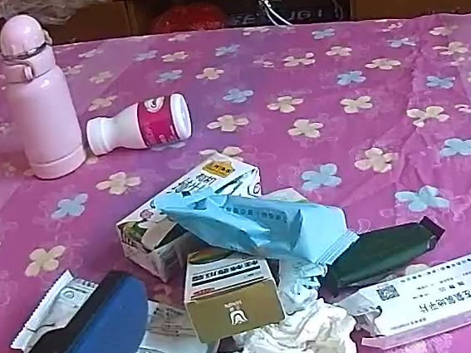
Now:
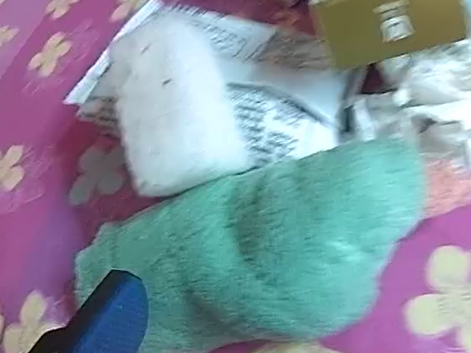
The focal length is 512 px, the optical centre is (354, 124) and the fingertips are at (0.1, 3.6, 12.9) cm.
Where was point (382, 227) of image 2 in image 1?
out of view
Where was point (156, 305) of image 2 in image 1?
out of view
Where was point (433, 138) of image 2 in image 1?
out of view
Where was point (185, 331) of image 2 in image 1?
out of view
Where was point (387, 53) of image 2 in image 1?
[233, 331]
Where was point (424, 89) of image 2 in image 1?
[260, 349]
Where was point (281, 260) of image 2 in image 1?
out of view
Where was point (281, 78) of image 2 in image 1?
[165, 343]
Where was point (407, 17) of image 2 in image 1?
[243, 311]
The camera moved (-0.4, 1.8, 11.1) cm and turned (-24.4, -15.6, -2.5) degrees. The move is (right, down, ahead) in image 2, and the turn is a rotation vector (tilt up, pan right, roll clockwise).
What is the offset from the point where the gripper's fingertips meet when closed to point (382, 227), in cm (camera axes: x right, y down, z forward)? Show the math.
In image 1: out of view, so can't triangulate
Estimated depth ≈ 13.7 cm
Right of the camera = (x - centre x) × depth / focal length = (382 - 354) × 13.7 / 512 = 0.7 cm
Down from the camera = (y - centre y) × depth / focal length = (227 - 124) × 13.7 / 512 = 2.8 cm
From the fingertips = (right, down, depth) - fingertips = (0.7, 2.8, 13.7) - (0.1, 3.6, 12.9) = (0.6, -0.8, 0.8) cm
Would the fingertips close on that exact spot? maybe
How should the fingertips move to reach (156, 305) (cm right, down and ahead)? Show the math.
In image 1: out of view, so can't triangulate
Estimated depth ≈ 14.6 cm
Right of the camera ≈ -6.3 cm
Down from the camera ≈ 5.7 cm
From the fingertips = (right, down, depth) - fingertips = (-6.3, 5.7, 14.6) - (0.1, 3.6, 12.9) = (-6.4, 2.1, 1.7) cm
Would the fingertips close on that exact spot? no
